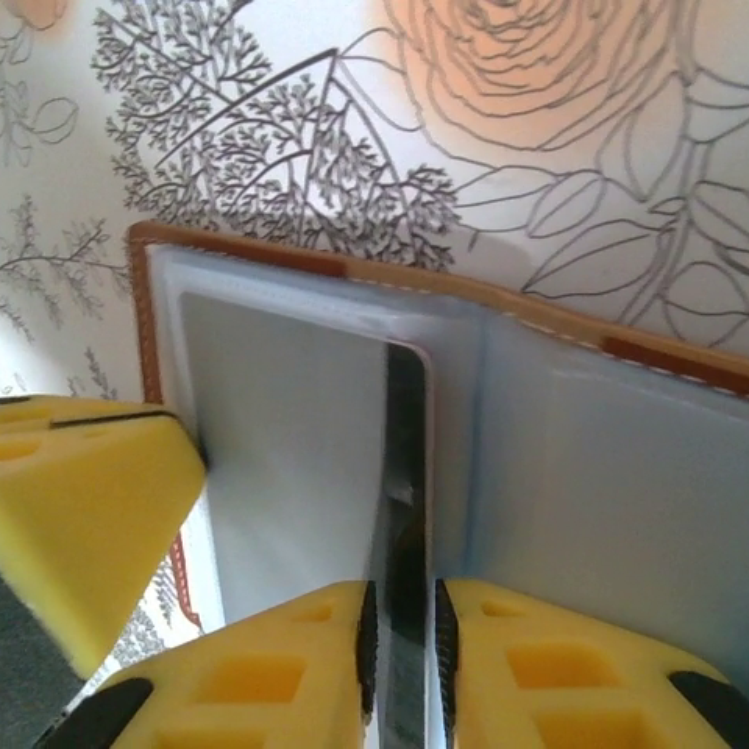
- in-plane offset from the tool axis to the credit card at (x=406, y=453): Left: 0.0 cm and up: 2.5 cm
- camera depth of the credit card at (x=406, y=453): 8.7 cm
